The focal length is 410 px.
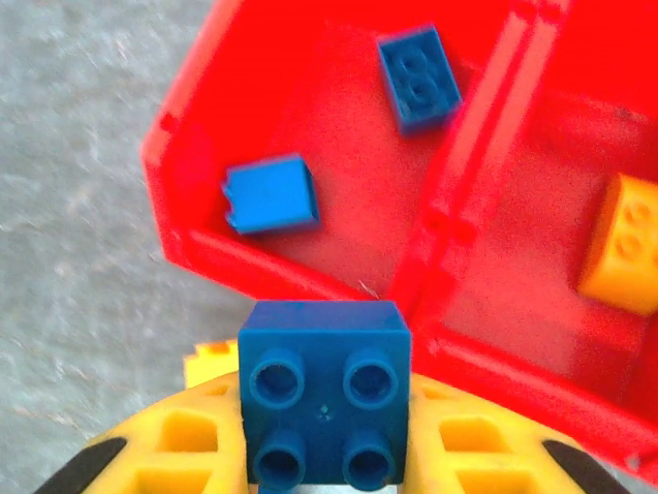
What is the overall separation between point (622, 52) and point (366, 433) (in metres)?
0.201

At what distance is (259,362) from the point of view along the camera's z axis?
69mm

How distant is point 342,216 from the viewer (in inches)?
8.83

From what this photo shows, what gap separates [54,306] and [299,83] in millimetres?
198

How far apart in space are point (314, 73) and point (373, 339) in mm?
206

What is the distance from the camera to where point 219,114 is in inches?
7.22

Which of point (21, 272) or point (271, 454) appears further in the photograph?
point (21, 272)

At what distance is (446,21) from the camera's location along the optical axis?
20.2cm

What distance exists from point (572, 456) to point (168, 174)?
16.2 centimetres

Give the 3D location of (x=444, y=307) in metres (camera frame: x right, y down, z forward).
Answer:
(0.042, 0.022, 0.146)

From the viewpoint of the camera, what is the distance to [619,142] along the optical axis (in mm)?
209

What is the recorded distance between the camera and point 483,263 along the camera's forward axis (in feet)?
0.687

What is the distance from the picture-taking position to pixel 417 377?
0.281 ft

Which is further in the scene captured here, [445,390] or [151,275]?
[151,275]

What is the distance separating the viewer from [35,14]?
27.7 cm

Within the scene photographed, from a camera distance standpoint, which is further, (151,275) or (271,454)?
(151,275)

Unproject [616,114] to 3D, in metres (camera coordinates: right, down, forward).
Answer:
(0.153, -0.071, 0.211)

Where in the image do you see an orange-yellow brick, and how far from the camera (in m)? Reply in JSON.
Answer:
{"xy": [623, 245], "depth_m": 0.181}
